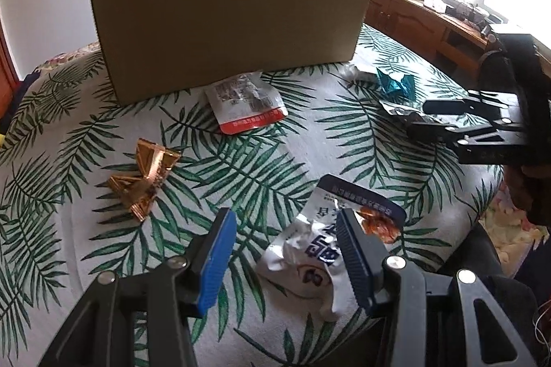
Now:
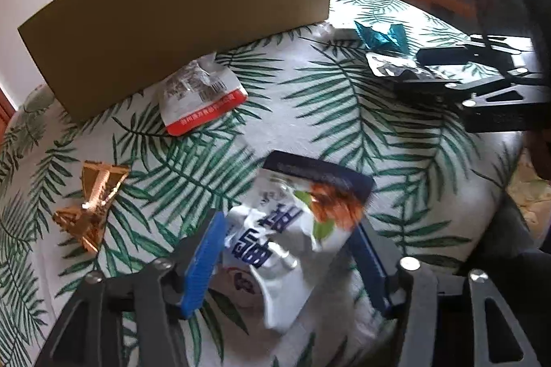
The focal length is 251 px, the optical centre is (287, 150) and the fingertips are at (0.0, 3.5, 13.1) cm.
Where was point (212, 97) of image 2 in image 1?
[260, 109]
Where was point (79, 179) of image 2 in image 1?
[126, 154]
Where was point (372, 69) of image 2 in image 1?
[385, 109]
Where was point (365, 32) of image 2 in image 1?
[383, 79]
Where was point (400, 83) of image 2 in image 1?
[407, 123]
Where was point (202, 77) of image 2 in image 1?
[253, 91]
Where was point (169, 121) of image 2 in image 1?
[223, 121]
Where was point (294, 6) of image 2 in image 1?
[327, 45]
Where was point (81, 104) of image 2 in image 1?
[132, 88]
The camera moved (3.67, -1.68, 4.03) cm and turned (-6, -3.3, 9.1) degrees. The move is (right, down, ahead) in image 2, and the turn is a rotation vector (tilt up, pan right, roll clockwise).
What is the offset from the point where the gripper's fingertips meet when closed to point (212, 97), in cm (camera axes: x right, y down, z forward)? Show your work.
In image 1: (260, 109)
Lens distortion: small
Corrected for the turn = (260, 109) rotated by (6, 3.3, -9.1) degrees = (266, 86)
Parallax in x = 266 - 212 = 54 px
Pixels from centre = 266 - 287 = -21 px
Depth = (focal length * move right - pixels from centre * move ahead) / parallax = (251 * 3.67 - (-21) * 4.03) / 54 = (921.17 - (-84.63)) / 54 = 1005.8 / 54 = 18.6 cm
Right of the camera: about -5.9 cm
Down from the camera: about -4.2 cm
Offset = (right, down, depth) - fingertips = (-5.9, -4.2, 18.6) - (0.0, 3.5, 13.1) = (-5.9, -7.7, 5.5) cm
Is that point where the fingertips would close? no
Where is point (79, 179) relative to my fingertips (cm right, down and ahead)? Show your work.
In image 1: (126, 154)
Lens distortion: too large to triangulate
Estimated depth: about 14.5 cm
Right of the camera: about -16.3 cm
Down from the camera: about 2.3 cm
Offset = (right, down, depth) - fingertips = (-16.3, 2.3, 14.5) - (0.0, 3.5, 13.1) = (-16.3, -1.2, 1.4) cm
Is that point where the fingertips would close? no
